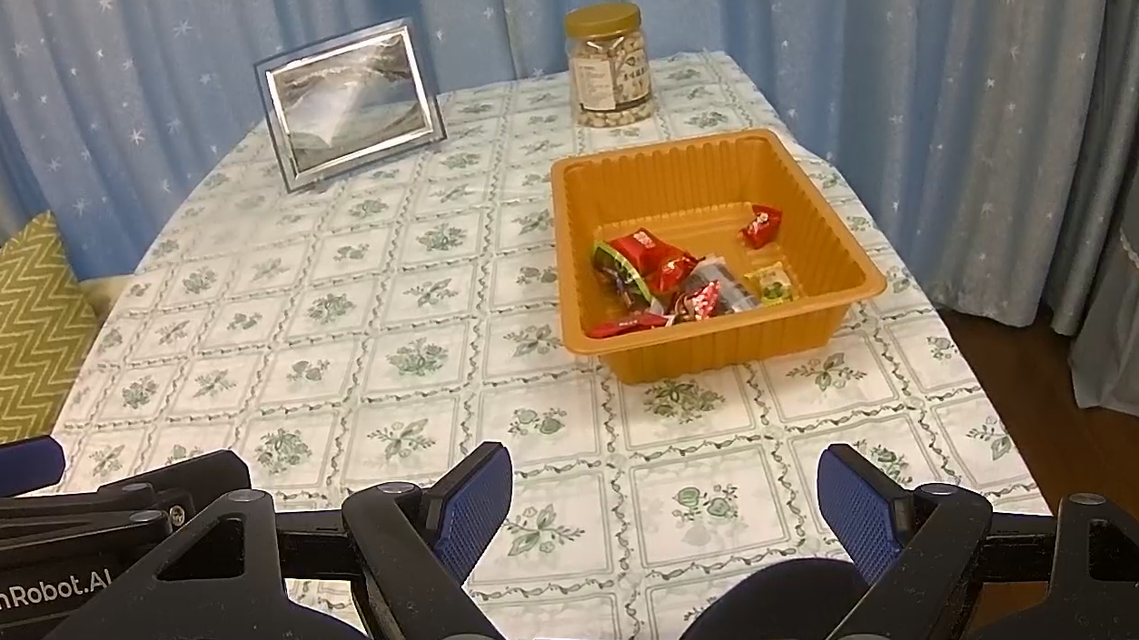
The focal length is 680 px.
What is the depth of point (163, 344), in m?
0.557
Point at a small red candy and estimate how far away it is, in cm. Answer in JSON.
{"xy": [759, 232], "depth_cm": 59.2}
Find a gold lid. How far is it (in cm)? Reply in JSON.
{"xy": [609, 19], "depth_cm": 76.8}
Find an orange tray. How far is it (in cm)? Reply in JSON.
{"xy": [694, 192], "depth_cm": 65.0}
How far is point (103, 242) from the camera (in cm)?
108.5
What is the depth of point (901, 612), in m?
0.063
